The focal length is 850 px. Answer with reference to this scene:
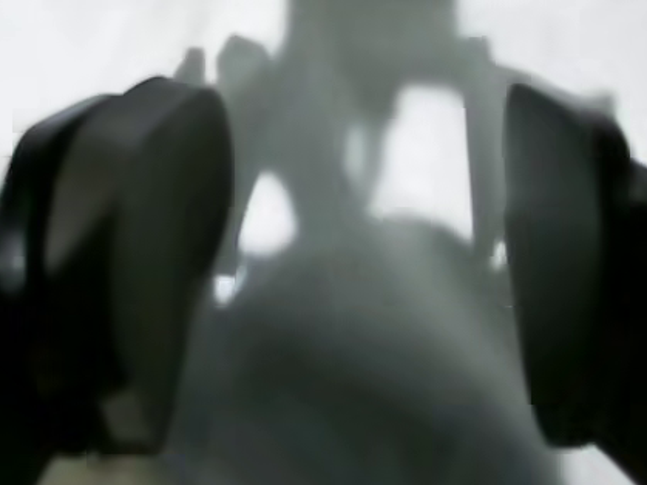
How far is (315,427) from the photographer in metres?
0.243

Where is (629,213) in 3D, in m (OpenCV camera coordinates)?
(0.031, -0.003, 0.085)

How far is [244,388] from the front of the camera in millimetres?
240

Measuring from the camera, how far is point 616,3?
0.222 metres

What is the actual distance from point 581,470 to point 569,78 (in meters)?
0.114

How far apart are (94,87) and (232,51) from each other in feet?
0.122

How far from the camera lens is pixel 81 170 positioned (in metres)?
0.086

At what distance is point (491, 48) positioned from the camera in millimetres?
222

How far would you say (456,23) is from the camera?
22.0 cm

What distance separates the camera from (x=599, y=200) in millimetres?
85

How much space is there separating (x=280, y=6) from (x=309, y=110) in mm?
28

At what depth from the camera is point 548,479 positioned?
25.2 centimetres

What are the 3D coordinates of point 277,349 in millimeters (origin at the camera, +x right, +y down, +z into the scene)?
(-13, 29, 237)

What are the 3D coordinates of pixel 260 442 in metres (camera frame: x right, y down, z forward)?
(-0.018, 0.056, 0.244)

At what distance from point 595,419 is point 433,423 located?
153mm

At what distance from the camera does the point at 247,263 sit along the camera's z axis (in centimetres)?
23.3
